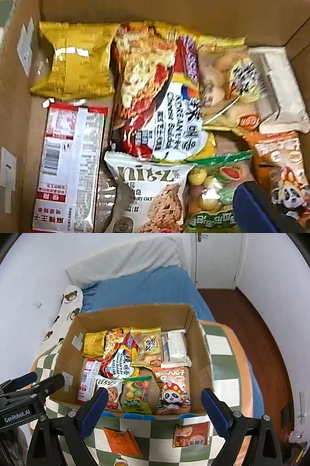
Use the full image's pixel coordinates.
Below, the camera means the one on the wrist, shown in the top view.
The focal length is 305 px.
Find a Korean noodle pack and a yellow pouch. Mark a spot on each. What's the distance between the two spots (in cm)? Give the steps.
Korean noodle pack: at (154, 97), depth ≈ 28.7 cm
Yellow pouch: at (79, 60), depth ≈ 28.7 cm
Difference across the image ≈ 7.9 cm
Depth difference = 28.7 - 28.7 = 0.0 cm
Straight-line distance = √(difference across the image² + depth difference²) = √(7.9² + 0.0²) = 7.9 cm
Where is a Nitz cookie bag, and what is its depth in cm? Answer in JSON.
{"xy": [151, 200], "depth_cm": 24.1}
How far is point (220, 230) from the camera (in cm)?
25.4
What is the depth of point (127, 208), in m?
0.241
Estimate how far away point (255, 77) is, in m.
0.294
